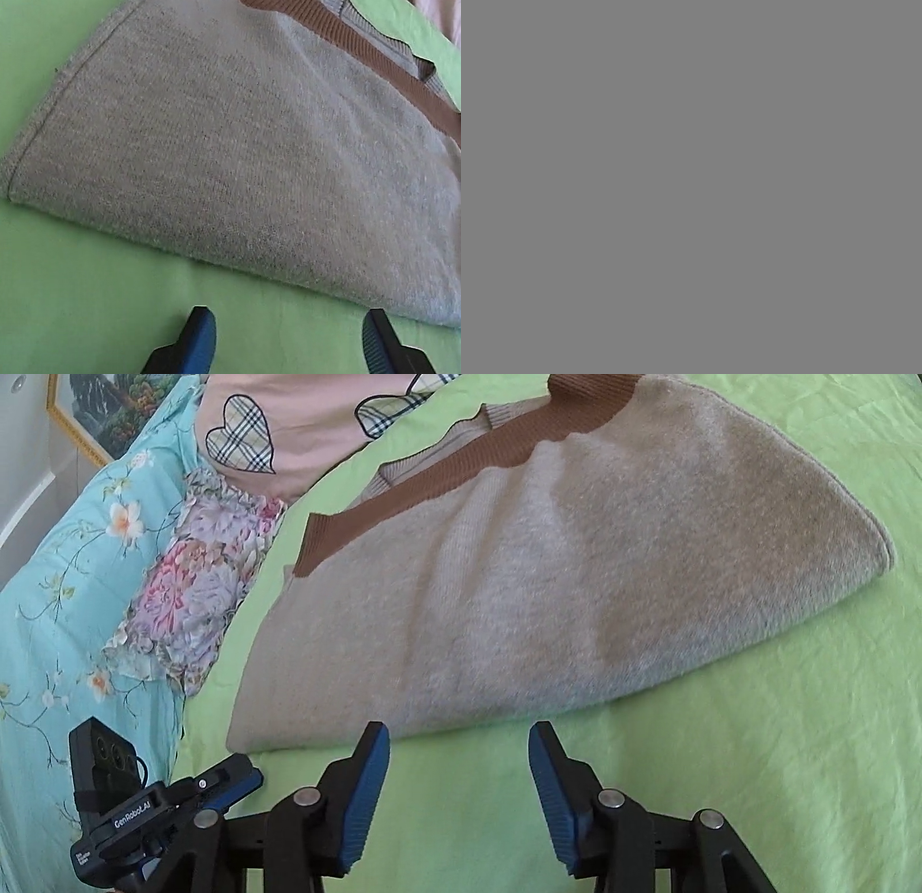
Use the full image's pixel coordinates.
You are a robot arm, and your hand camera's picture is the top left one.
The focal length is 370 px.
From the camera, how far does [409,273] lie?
0.571 feet

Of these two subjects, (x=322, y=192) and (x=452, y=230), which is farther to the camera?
(x=452, y=230)

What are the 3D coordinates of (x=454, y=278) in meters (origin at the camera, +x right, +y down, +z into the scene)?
(0.141, 0.056, 0.194)

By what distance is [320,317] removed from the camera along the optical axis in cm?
14.1

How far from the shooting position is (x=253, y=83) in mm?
184

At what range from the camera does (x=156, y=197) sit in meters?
0.13

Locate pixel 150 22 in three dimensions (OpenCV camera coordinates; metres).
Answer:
(-0.044, -0.086, 0.174)

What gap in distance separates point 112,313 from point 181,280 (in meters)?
0.03

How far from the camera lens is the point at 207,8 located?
0.21 meters

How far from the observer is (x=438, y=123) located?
0.32m

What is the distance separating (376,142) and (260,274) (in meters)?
0.13

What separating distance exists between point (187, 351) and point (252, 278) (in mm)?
53

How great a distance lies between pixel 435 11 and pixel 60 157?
1.860 ft

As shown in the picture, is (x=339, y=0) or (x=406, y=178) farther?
(x=339, y=0)

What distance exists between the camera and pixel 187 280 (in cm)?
12.7

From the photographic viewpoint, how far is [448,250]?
205 mm
